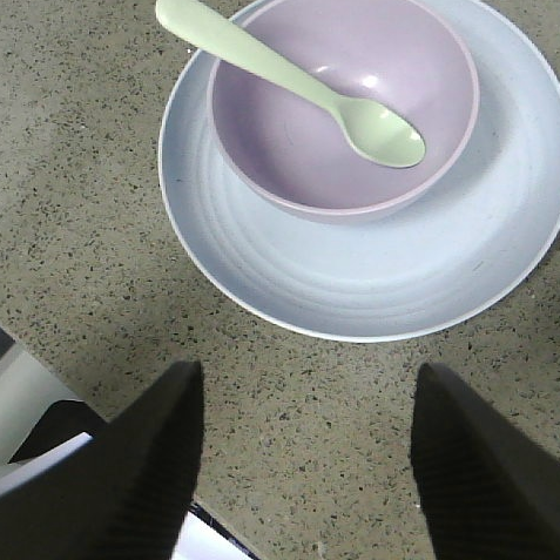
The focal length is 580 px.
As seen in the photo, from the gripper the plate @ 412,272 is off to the right.
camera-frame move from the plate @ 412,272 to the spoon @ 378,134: 0.02 m to the left, 0.08 m up and 0.01 m forward
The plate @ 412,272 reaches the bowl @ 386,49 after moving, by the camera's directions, 0.01 m to the left, 0.13 m up and 0.02 m forward.
